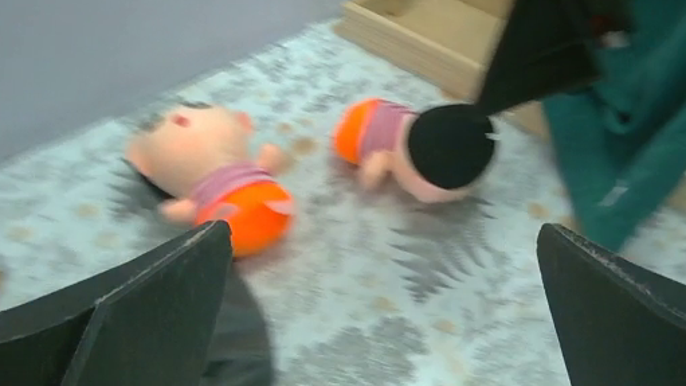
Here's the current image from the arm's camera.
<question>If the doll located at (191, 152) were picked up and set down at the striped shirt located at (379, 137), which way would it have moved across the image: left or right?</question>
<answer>right</answer>
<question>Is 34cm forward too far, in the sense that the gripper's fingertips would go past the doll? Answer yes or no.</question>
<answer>yes</answer>
